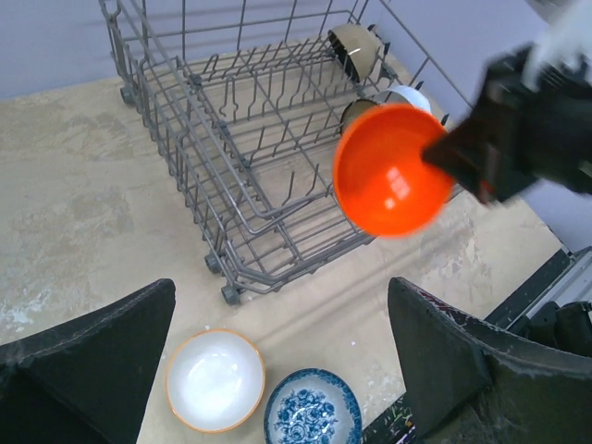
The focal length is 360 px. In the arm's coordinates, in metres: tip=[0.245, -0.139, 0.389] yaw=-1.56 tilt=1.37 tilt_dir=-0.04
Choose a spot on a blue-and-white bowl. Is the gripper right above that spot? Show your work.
Blue-and-white bowl: pixel (313, 409)
Where the gripper would land: (222, 386)
Error right in the image ≈ 0.119 m
Error up in the image ≈ -0.023 m
Image right, in the arm's axes = (cos(yaw), sin(yaw)) = (cos(-1.56), sin(-1.56)) = (0.011, -1.000)
Image up, in the arm's axes = (-sin(yaw), cos(yaw)) = (1.000, 0.011)
Move = error right * image right + error up * image up = 0.119 * (0.011, -1.000) + (-0.023) * (1.000, 0.011) = (-0.022, -0.119) m
Goal = tip + move = (0.245, -0.139) + (-0.022, -0.119) = (0.223, -0.258) m
Length of the move = sqrt((-0.022)^2 + (-0.119)^2) = 0.121 m
Lined up (within 0.02 m)? 0.121 >= 0.02, so no
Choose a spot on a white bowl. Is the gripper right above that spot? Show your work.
White bowl: pixel (216, 370)
Where the gripper would land: (222, 386)
Error right in the image ≈ -0.009 m
Error up in the image ≈ 0.018 m
Image right, in the arm's axes = (cos(yaw), sin(yaw)) = (cos(-1.56), sin(-1.56)) = (0.011, -1.000)
Image up, in the arm's axes = (-sin(yaw), cos(yaw)) = (1.000, 0.011)
Move = error right * image right + error up * image up = -0.009 * (0.011, -1.000) + 0.018 * (1.000, 0.011) = (0.018, 0.009) m
Goal = tip + move = (0.245, -0.139) + (0.018, 0.009) = (0.263, -0.130) m
Length of the move = sqrt(0.018^2 + 0.009^2) = 0.02012 m
Lined up (within 0.02 m)? 0.02012 >= 0.02, so no
